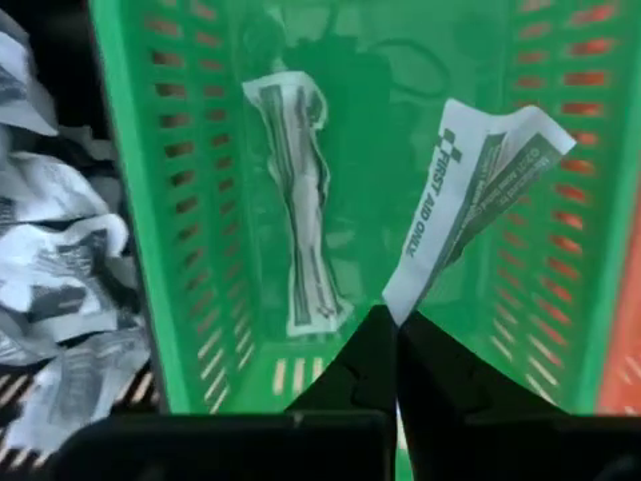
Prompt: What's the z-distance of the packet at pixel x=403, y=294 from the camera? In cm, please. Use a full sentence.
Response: The camera is separated from the packet at pixel x=403, y=294 by 9.9 centimeters.

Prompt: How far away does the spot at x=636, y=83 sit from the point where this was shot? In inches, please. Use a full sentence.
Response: The depth of the spot at x=636, y=83 is 3.3 inches.

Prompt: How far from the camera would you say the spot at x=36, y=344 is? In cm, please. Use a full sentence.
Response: From where the picture was taken, the spot at x=36, y=344 is about 16.1 centimeters away.

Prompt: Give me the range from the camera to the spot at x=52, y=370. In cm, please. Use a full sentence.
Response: The spot at x=52, y=370 lies at roughly 14.6 centimeters from the camera.

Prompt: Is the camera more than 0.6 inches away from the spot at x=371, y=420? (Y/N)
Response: Y

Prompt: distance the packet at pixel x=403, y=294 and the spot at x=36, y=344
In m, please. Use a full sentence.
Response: The packet at pixel x=403, y=294 and the spot at x=36, y=344 are 0.138 meters apart.

